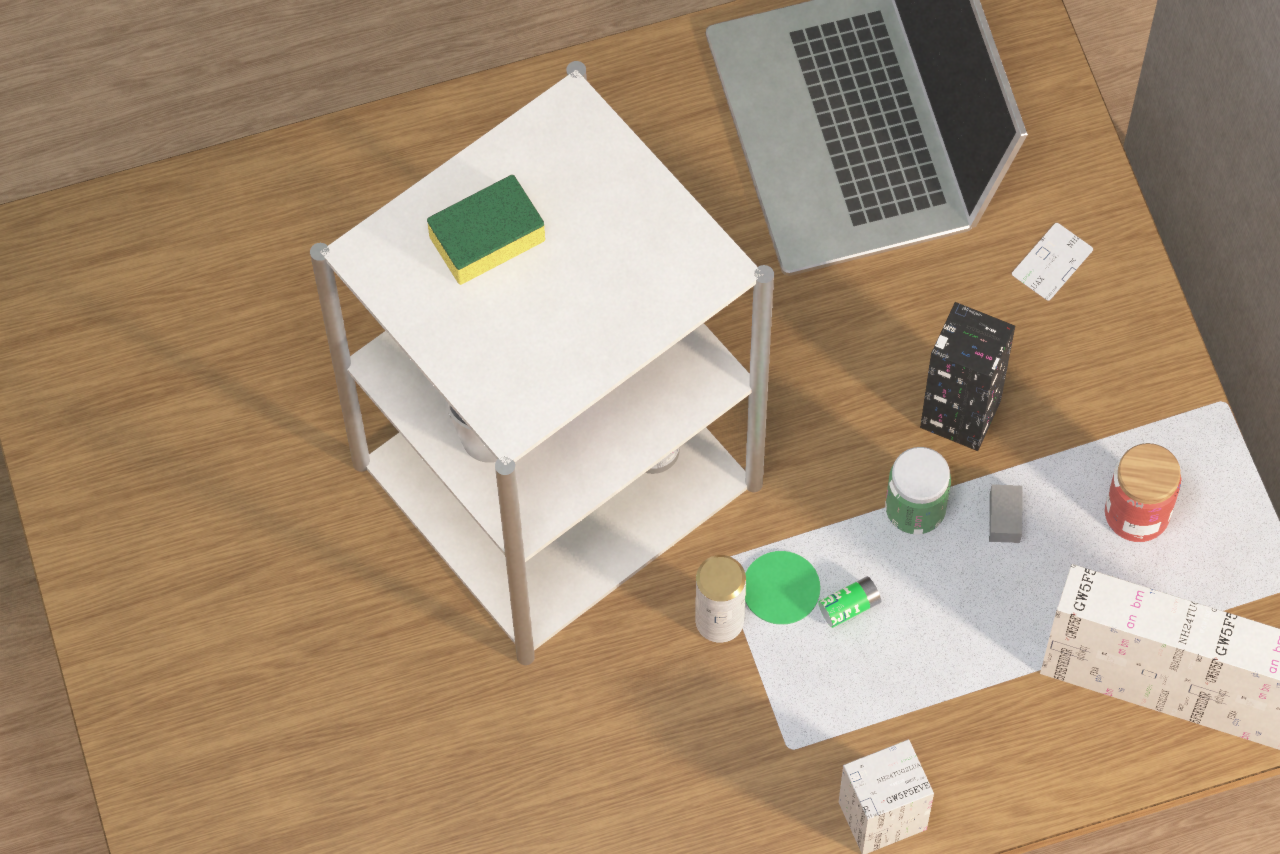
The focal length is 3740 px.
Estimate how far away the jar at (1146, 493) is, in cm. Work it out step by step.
Actual span ≈ 7.1 cm
Endpoints: (1111, 484), (1175, 501)
Span in pixels = √((1175 − 1111)² + (501 − 484)²) = 66 px
Distance from the camera = focal length × actual span ÷ span in pixels = 3740 × 7.1 ÷ 66 = 402.3 cm
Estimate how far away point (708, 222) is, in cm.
368.8
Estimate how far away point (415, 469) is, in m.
4.153
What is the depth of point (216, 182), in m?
4.309
